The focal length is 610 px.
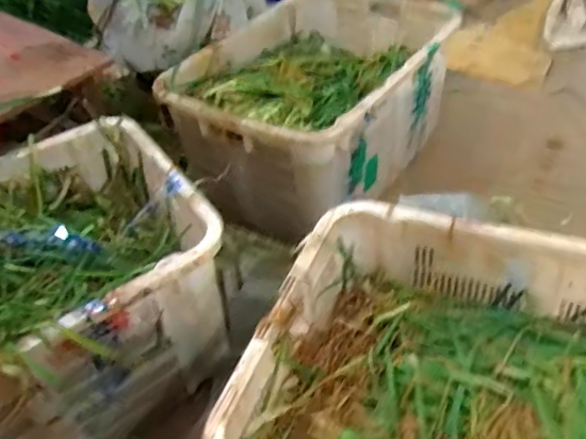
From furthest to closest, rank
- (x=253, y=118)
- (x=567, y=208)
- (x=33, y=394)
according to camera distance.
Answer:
(x=567, y=208)
(x=253, y=118)
(x=33, y=394)

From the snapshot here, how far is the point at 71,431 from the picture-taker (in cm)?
103.4

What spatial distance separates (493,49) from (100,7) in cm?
132.2

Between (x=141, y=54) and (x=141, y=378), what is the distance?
98.4cm

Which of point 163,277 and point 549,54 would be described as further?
point 549,54

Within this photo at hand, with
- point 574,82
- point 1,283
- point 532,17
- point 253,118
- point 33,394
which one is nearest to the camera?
point 33,394

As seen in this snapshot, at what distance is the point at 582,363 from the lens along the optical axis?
80.7 centimetres

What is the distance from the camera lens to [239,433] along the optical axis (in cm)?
74.8

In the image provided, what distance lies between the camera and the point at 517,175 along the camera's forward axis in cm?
156.9

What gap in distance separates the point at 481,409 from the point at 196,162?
961mm

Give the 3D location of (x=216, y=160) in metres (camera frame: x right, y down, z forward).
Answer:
(-0.178, -0.140, 1.425)

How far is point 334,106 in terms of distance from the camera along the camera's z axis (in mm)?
1307

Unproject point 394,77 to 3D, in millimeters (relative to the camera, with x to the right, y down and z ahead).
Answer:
(225, -315, 1313)

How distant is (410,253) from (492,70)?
4.076 ft

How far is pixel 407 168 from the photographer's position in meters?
1.589

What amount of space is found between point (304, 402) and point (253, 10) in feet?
4.001

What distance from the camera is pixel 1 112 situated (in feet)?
4.531

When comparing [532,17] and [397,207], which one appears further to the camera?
[532,17]

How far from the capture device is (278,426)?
31.85 inches

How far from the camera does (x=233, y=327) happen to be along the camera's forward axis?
4.079 ft

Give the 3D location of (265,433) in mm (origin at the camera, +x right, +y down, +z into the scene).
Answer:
(-34, 272, 795)

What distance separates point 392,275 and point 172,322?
14.70 inches

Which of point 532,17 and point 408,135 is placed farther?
point 532,17
